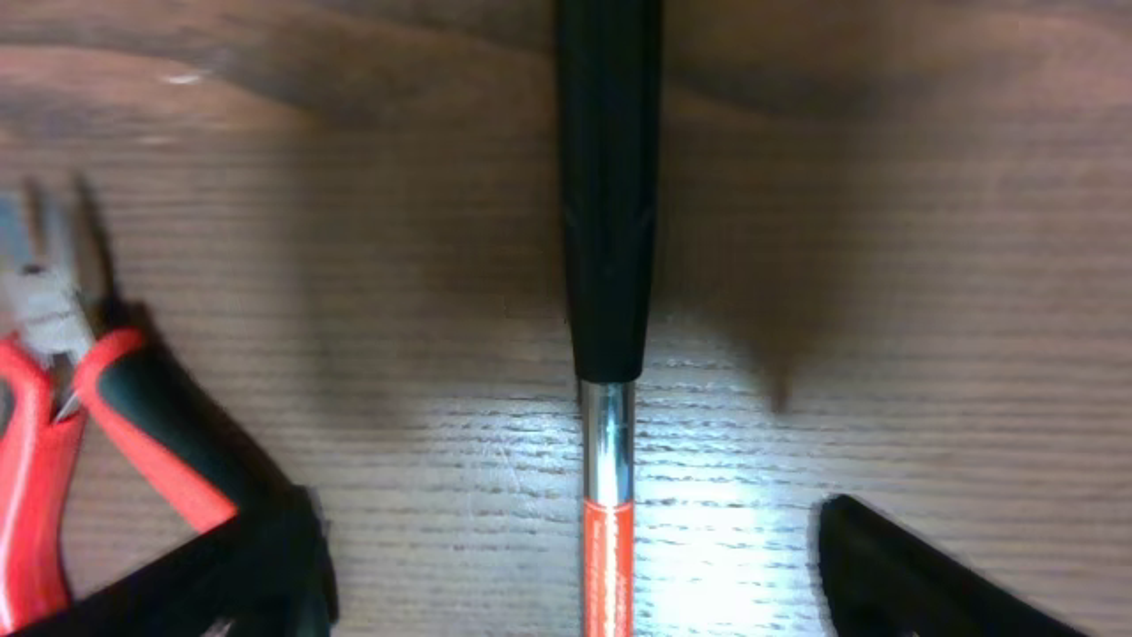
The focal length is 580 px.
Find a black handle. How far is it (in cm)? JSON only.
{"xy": [607, 27], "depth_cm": 8.3}
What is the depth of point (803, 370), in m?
0.109
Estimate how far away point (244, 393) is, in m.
0.116
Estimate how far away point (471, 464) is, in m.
0.118
